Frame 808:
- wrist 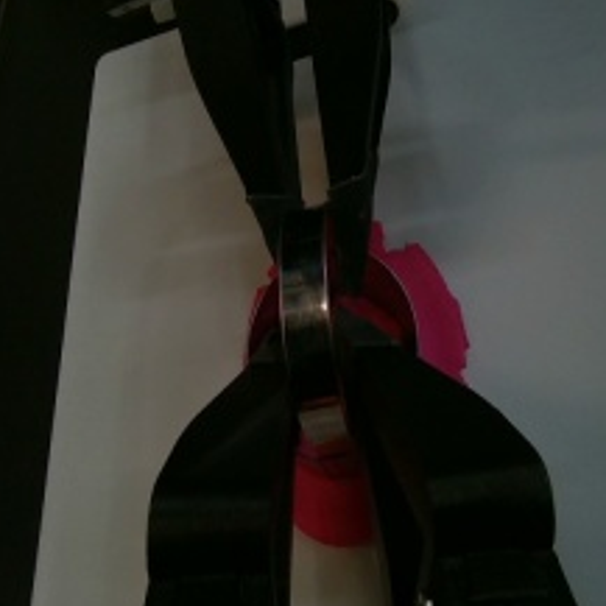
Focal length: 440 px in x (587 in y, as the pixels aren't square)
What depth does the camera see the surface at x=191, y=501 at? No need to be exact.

7 cm.

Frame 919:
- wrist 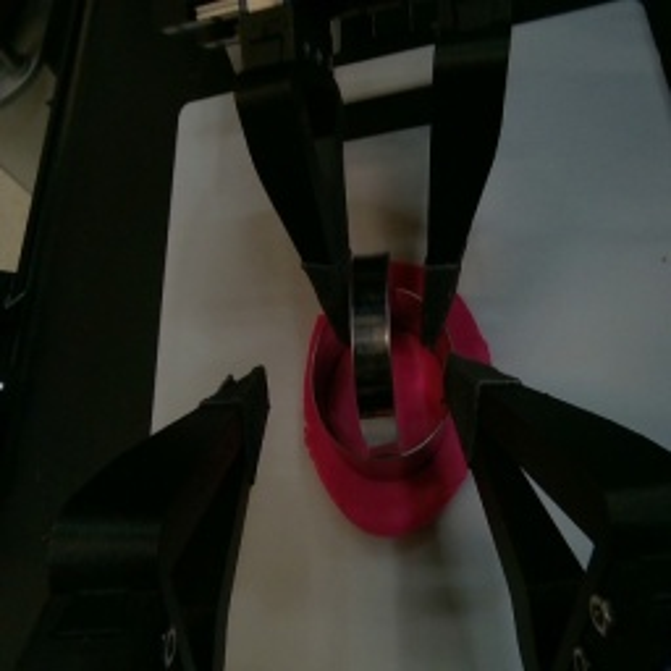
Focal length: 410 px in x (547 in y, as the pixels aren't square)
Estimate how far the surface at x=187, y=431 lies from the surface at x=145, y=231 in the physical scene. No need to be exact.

20 cm.

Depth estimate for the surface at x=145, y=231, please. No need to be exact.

27 cm.

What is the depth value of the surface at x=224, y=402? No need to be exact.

12 cm.

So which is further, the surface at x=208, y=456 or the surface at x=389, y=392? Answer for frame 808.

The surface at x=389, y=392.

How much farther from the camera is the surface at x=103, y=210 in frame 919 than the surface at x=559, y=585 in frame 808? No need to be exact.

21 cm.

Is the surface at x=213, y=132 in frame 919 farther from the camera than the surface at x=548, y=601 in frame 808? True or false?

True.

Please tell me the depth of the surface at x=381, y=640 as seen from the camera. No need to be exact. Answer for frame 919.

18 cm.

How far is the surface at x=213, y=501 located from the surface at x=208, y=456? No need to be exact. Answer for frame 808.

1 cm.

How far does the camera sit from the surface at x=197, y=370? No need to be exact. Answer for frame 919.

23 cm.

